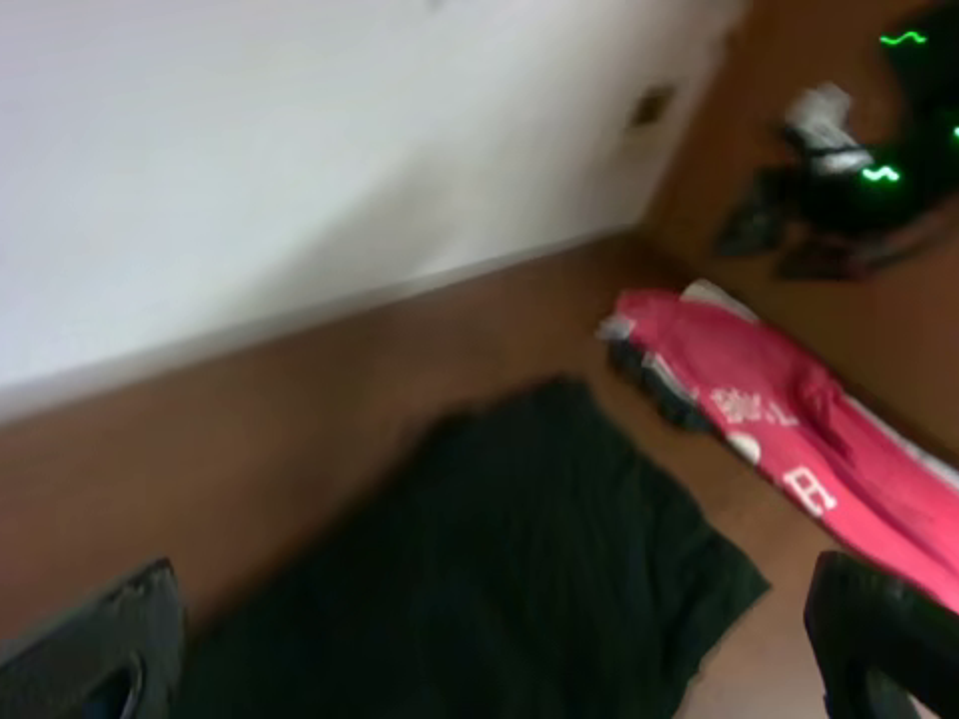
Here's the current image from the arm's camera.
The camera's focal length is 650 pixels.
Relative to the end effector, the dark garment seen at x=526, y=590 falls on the right.
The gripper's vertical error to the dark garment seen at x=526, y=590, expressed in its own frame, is 13 inches down.
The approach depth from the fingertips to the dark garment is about 12 inches.
